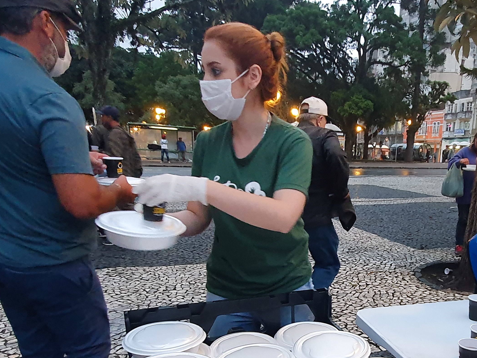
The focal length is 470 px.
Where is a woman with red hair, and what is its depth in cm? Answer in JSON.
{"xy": [245, 176], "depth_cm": 120.3}
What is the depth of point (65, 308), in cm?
104.9
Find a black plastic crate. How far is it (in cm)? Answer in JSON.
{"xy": [237, 306], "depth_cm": 112.9}
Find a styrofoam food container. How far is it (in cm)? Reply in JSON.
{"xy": [140, 230], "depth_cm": 110.7}
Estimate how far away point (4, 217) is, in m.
1.021
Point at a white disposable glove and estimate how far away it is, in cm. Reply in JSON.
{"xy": [172, 190], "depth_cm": 107.0}
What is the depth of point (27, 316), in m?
1.121
